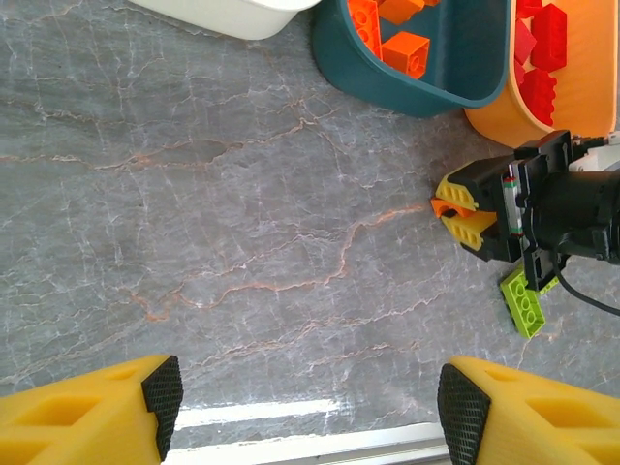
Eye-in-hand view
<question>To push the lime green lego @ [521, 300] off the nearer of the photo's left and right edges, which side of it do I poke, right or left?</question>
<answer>left</answer>
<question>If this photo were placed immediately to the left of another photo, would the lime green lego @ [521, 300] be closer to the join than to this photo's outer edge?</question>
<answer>yes</answer>
